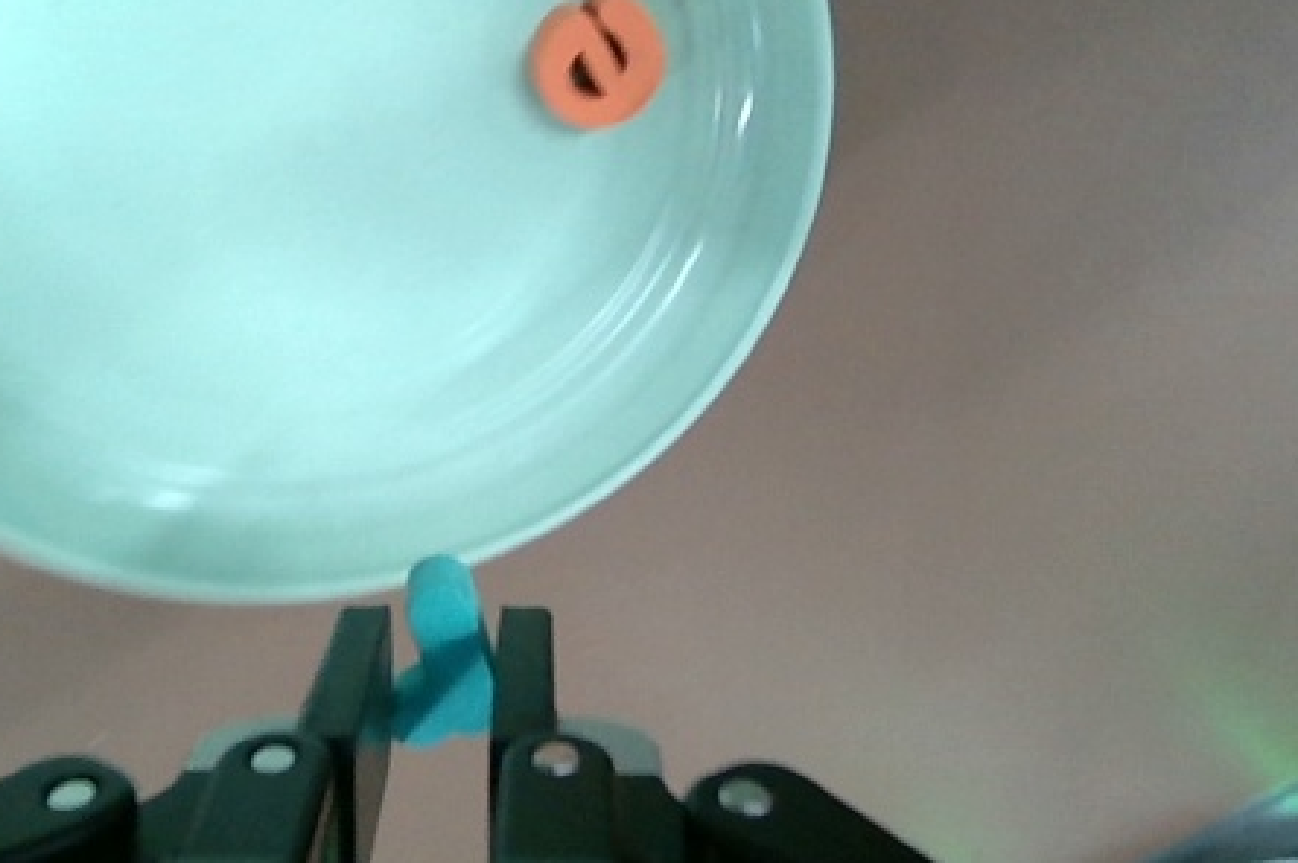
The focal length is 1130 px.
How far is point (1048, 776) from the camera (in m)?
0.401
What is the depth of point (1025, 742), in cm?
38.6
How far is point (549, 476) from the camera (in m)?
0.258
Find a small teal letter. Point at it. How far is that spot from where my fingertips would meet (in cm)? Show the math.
Where the fingertips would meet: at (449, 677), depth ≈ 16.4 cm
Small teal letter: at (438, 628), depth ≈ 15.0 cm
Forward = object depth − fingertip depth = 15.0 − 16.4 = -1.4 cm
Right of the fingertips ≈ 0.0 cm
Down from the fingertips ≈ -1.2 cm
Straight-line distance = √(forward² + right² + down²) = √((-1.4)² + 0.0² + (-1.2)²) = 1.8 cm
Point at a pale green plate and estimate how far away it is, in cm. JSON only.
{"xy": [21, 147], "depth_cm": 21.0}
